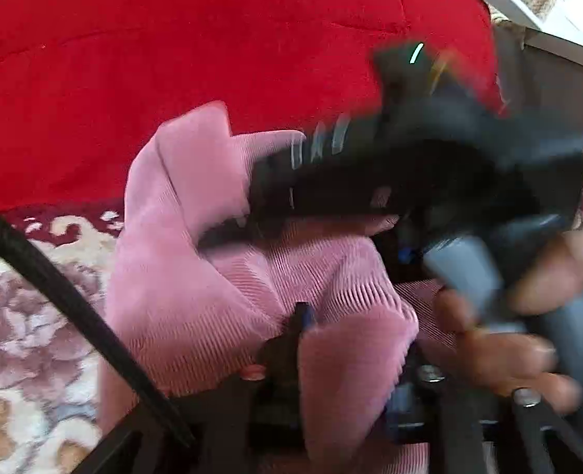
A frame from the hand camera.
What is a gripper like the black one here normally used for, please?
Grasping and picking up objects
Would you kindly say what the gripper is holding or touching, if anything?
Pink ribbed fabric
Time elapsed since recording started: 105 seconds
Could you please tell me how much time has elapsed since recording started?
105 seconds
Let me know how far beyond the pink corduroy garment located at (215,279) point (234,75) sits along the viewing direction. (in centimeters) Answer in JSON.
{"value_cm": 29.5}
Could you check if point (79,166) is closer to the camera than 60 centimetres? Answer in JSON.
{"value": true}
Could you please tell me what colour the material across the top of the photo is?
The material across the top is red.
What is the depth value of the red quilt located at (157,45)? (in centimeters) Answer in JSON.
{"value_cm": 38.5}
